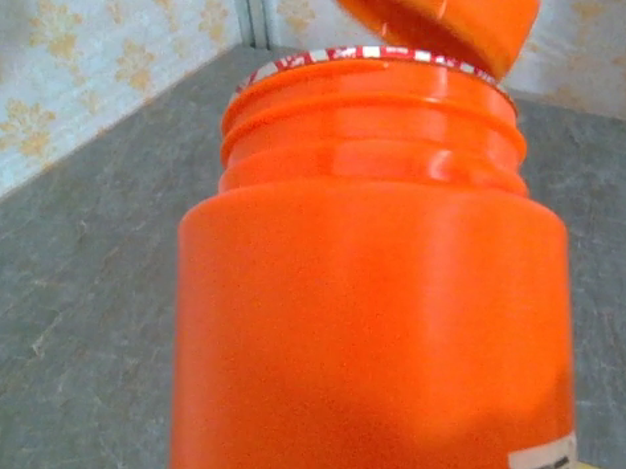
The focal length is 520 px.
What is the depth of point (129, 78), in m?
0.55
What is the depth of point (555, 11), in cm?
56.1
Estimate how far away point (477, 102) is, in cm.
6.0
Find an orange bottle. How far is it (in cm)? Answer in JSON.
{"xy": [373, 444], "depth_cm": 4.8}
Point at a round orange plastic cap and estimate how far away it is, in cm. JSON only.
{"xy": [474, 17], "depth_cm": 11.0}
